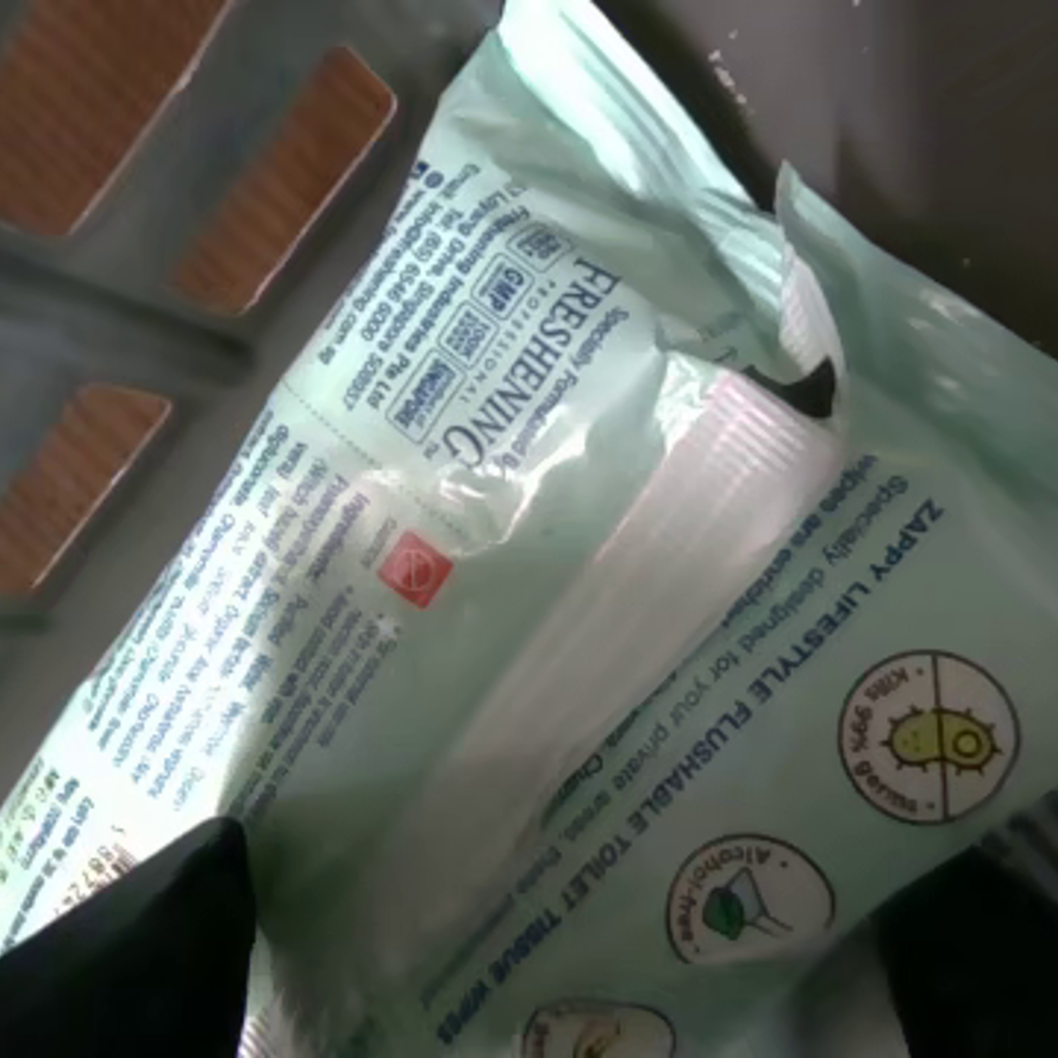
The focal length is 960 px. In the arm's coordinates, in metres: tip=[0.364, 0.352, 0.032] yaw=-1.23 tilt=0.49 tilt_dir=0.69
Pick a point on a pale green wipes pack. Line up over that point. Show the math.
Pale green wipes pack: pixel (530, 504)
Spot straight below the gripper: (554, 867)
Offset right in the picture ≈ 0.000 m
Offset up in the picture ≈ 0.036 m
Picture right, in the arm's axes = (cos(yaw), sin(yaw)) = (cos(-1.23), sin(-1.23)) = (0.334, -0.942)
Picture up, in the arm's axes = (-sin(yaw), cos(yaw)) = (0.942, 0.334)
Move = offset right * picture right + offset up * picture up = 0.000 * (0.334, -0.942) + 0.036 * (0.942, 0.334) = (0.034, 0.012) m
New position = tip + move = (0.364, 0.352) + (0.034, 0.012) = (0.398, 0.364) m
Distance to move = sqrt(0.034^2 + 0.012^2) = 0.036 m
Lined up before the move (within 0.02 m)? 0.036 >= 0.02, so no
